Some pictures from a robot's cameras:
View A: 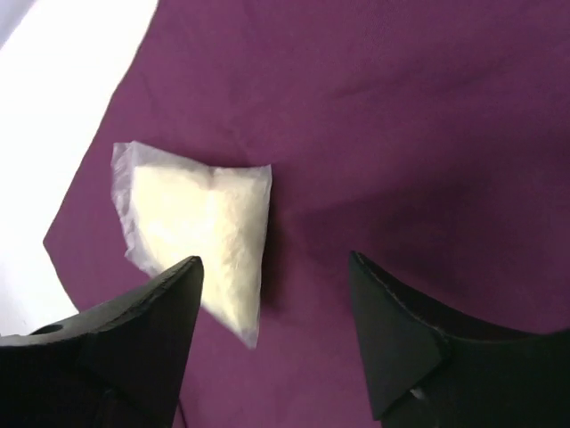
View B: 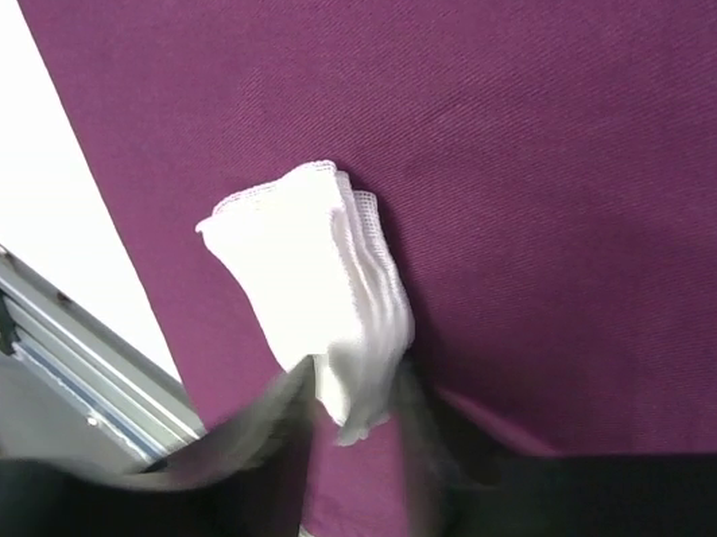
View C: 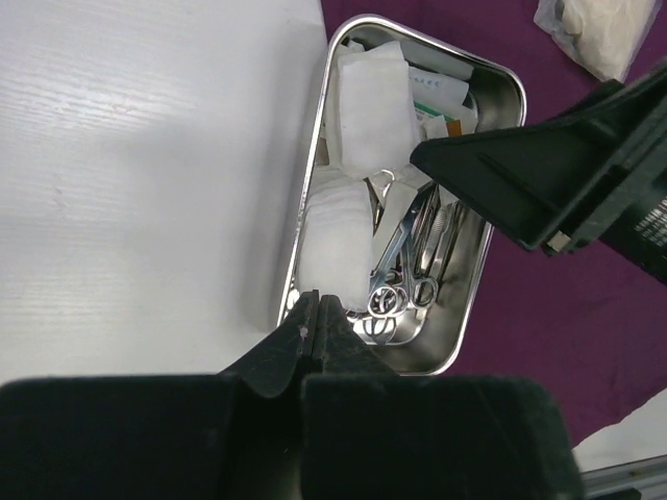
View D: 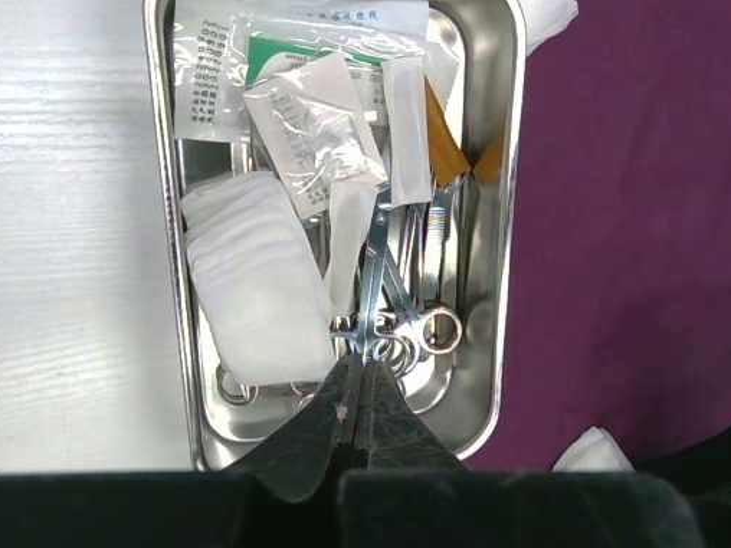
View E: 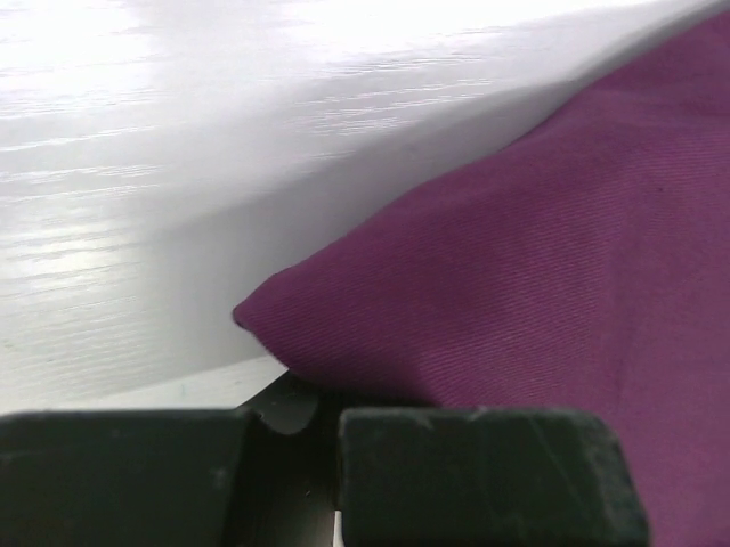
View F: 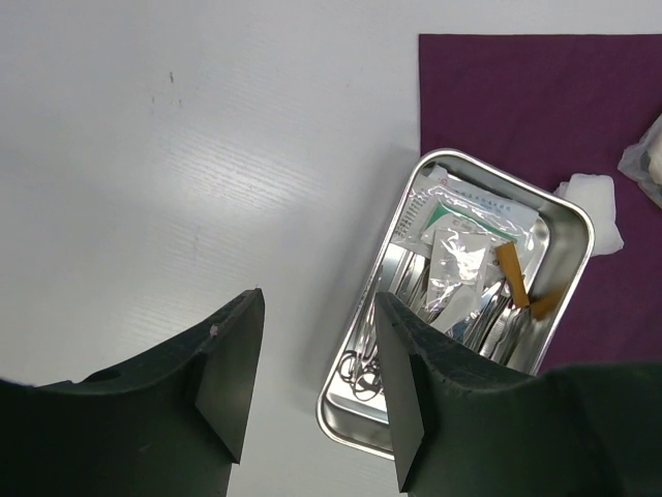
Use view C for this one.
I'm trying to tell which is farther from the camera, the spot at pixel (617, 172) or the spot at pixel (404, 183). The spot at pixel (404, 183).
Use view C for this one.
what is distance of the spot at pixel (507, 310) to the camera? 405 mm.
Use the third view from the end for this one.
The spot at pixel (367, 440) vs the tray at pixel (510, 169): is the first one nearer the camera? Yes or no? Yes.
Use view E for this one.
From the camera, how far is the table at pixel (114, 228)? 112 mm.
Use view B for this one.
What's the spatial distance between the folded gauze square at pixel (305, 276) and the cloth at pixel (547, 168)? 65 mm.
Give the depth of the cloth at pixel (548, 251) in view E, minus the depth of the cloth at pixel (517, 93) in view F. -243 mm.
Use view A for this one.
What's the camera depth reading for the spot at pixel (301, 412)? 213 mm.
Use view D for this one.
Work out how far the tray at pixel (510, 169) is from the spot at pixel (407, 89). 61 mm.
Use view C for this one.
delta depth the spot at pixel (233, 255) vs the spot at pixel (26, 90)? 68 mm.
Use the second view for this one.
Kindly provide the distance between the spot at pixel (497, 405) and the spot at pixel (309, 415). 48 mm.
